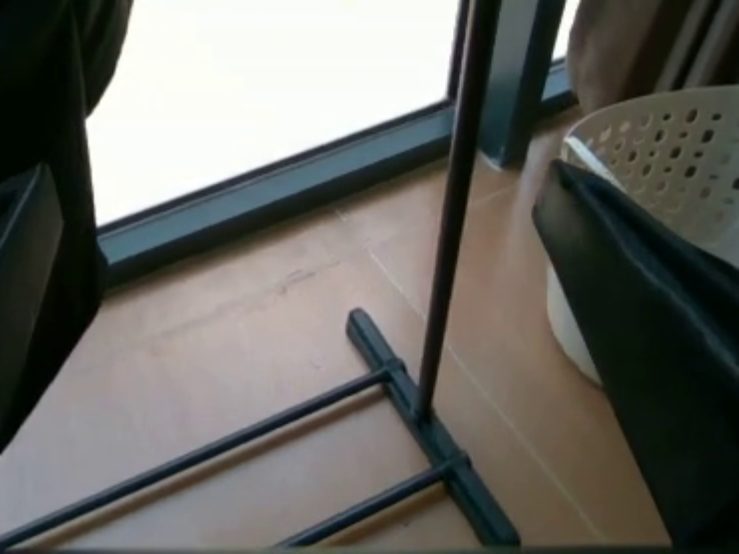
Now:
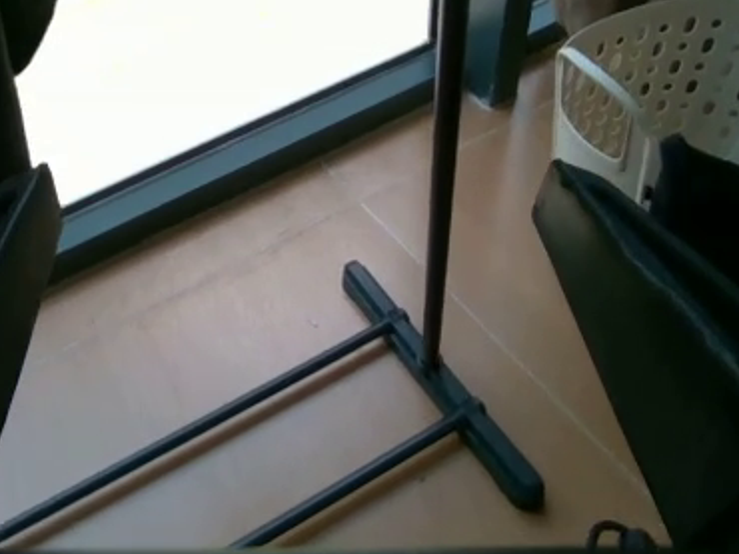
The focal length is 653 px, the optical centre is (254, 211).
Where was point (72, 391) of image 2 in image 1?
[83, 408]
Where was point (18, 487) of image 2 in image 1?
[26, 499]
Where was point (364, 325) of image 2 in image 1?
[363, 371]
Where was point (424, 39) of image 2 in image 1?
[442, 96]
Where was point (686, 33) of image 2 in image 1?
[687, 123]
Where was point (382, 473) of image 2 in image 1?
[370, 515]
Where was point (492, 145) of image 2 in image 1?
[499, 205]
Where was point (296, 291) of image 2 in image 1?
[301, 331]
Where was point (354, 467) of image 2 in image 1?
[344, 506]
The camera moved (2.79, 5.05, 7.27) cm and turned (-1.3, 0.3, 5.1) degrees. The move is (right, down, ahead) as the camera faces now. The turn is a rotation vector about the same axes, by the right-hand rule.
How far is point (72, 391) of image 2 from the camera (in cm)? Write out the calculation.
In image 1: (83, 408)
Lens distortion: small
Without the rotation = (83, 408) rotated by (1.3, -0.3, -5.1) degrees = (98, 407)
Shift in x = 98 − 72 = 26 px
Pixels from centre = 98 − 254 = -156 px
Depth = (focal length × move right − pixels from centre × move ahead) / shift = (653 × 2.79 − (-156) × 7.27) / 26 = (1821.87 − (-1134.12)) / 26 = 2955.99 / 26 = 113.7 cm
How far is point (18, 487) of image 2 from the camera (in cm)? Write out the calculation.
In image 1: (26, 499)
Lens distortion: small
Without the rotation = (26, 499) rotated by (1.3, -0.3, -5.1) degrees = (50, 501)
Shift in x = 50 − 18 = 32 px
Pixels from centre = 50 − 254 = -204 px
Depth = (focal length × move right − pixels from centre × move ahead) / shift = (653 × 2.79 − (-204) × 7.27) / 32 = (1821.87 − (-1483.08)) / 32 = 3304.95 / 32 = 103.3 cm
